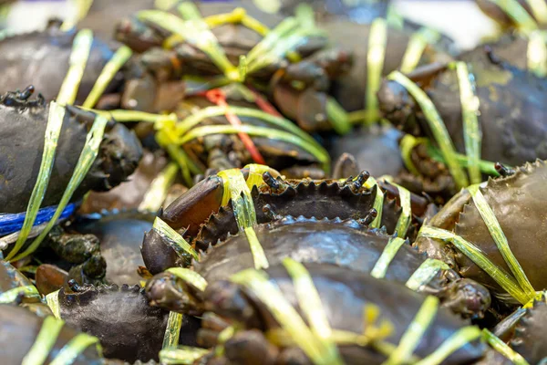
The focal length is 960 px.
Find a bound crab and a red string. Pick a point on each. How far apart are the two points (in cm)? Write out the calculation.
Bound crab: pixel (295, 239), depth ≈ 39.9 cm
Red string: pixel (235, 121), depth ≈ 60.8 cm
Offset across the image ≈ 7.1 cm
Depth offset = 60.8 − 39.9 = 20.9 cm
Distance = √(offset across the image² + depth offset²) = √(7.1² + 20.9²) = 22.1 cm
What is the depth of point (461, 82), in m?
0.59
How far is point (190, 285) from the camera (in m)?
0.39
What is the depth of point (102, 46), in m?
0.62
